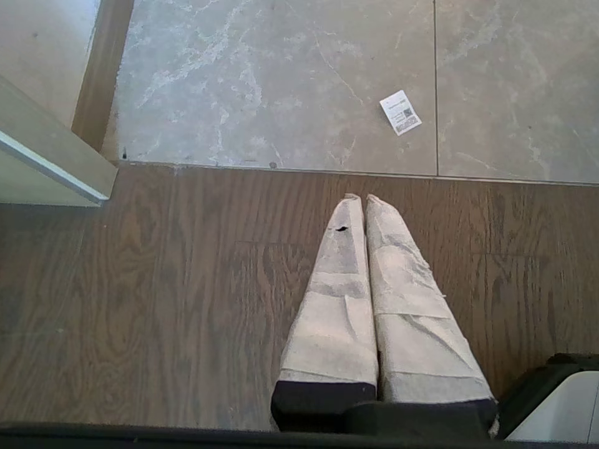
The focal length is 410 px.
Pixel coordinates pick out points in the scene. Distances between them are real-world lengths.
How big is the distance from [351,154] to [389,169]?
73mm

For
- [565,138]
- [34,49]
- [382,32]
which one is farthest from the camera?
[382,32]

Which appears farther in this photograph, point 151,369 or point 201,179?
point 201,179

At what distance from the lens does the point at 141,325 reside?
0.668 meters

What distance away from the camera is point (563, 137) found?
708 millimetres

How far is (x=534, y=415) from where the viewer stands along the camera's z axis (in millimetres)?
368

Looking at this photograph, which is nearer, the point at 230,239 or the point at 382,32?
the point at 230,239

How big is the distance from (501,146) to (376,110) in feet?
0.775

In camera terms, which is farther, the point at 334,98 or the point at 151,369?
the point at 334,98

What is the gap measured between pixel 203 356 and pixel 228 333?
2.04 inches

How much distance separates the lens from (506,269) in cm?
65.3

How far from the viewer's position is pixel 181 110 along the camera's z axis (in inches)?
30.84

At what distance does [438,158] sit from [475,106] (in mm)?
132

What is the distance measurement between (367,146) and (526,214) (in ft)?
0.985

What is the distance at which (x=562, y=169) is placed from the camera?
69.1 centimetres

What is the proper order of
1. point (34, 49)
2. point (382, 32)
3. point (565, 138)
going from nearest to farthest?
point (34, 49) < point (565, 138) < point (382, 32)

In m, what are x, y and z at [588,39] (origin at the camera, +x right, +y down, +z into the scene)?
(0.569, -0.364, 0.761)

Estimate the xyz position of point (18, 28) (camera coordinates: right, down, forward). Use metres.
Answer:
(-0.385, -0.270, 0.581)

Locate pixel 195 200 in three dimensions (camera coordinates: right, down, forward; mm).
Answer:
(-181, -41, 723)

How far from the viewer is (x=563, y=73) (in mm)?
744

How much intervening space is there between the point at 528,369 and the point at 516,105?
47.0 cm

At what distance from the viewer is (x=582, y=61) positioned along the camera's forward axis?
74.9 cm

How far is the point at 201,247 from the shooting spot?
0.697 meters
